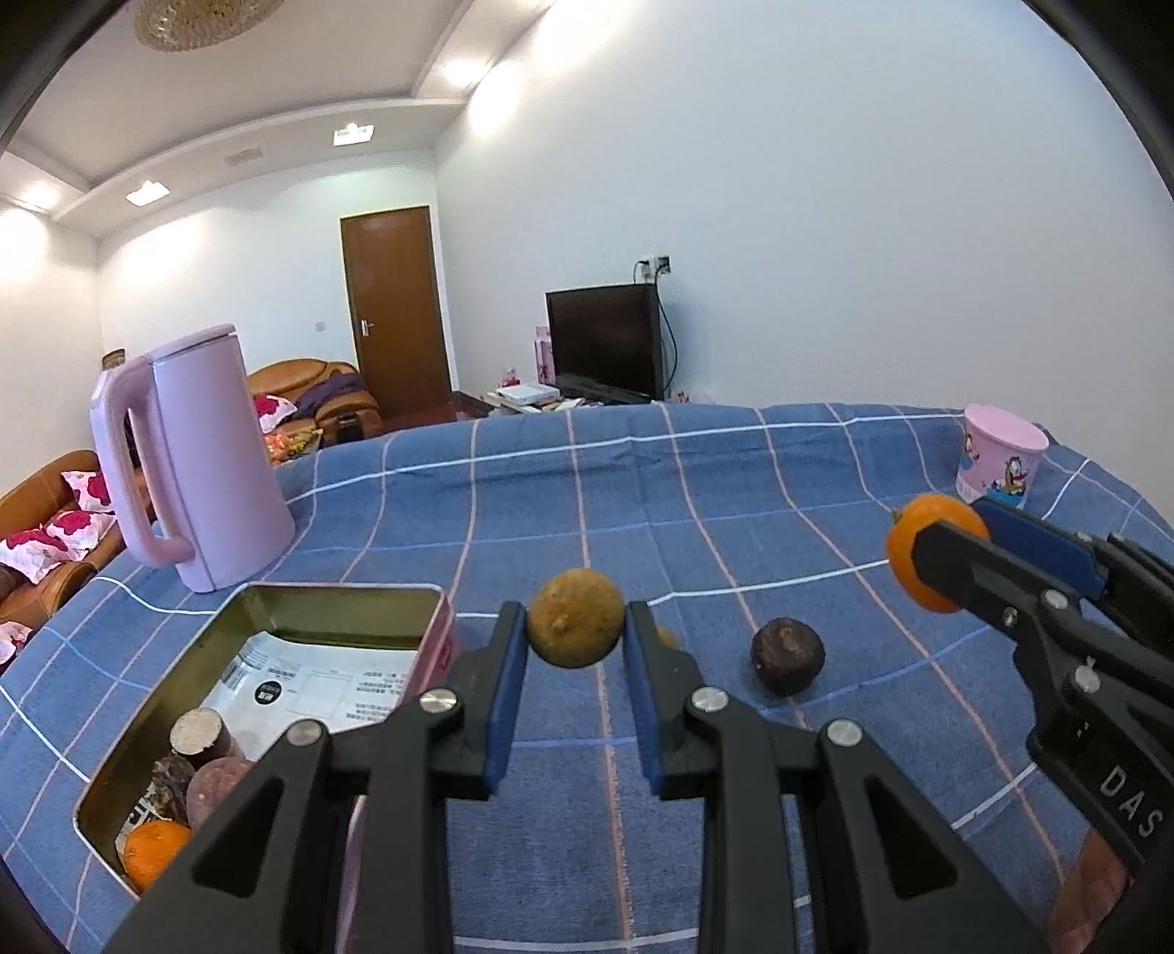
Let's figure out how wide the yellow-brown fruit at x=577, y=621 is. It's about 0.024 metres across.
Which would the camera see as farther away: the yellow-brown fruit at x=577, y=621 or the lilac kettle at x=197, y=456? The lilac kettle is farther.
Which is more close to camera, the blue checked cloth at x=734, y=478 or the open tin box at x=344, y=609? The open tin box.
How far away from the viewer does the dark purple fruit at x=787, y=654 sit? Approximately 0.181 metres.
